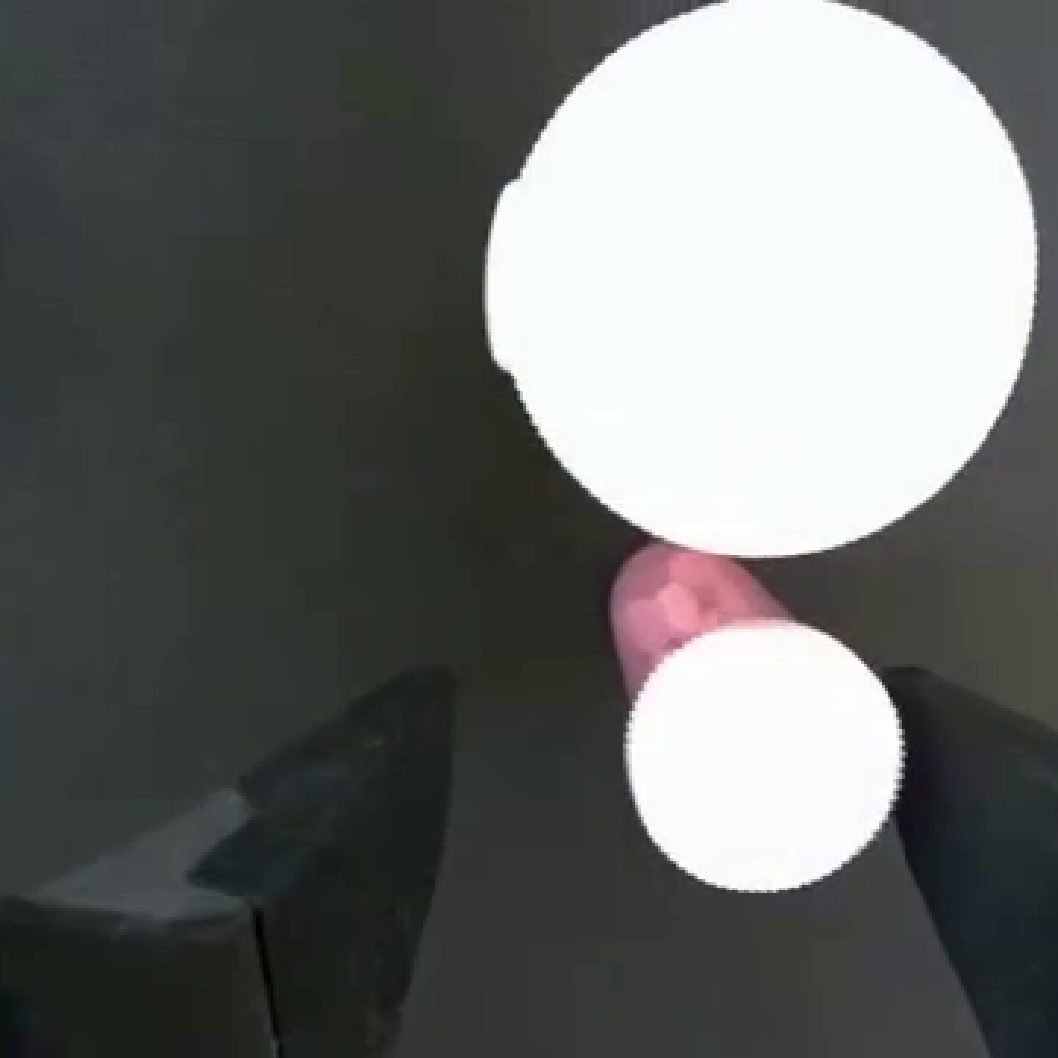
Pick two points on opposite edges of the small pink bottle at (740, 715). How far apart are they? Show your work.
Real span ~ 2.4 cm
Endpoints: (628, 727), (891, 700)
Apparent span = sqrt((891 - 628)**2 + (727 - 700)**2) = 264 px
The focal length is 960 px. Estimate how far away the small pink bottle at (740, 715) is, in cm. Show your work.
Depth = focal length * real span / apparent span = 960 * 2.4 / 264 = 8.7 cm
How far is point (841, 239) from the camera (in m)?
0.075
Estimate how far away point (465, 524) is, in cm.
15.0
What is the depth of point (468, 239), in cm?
14.1
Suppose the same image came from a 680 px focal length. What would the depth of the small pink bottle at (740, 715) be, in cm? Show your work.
Depth = focal length * real span / apparent span = 680 * 2.4 / 264 = 6.2 cm
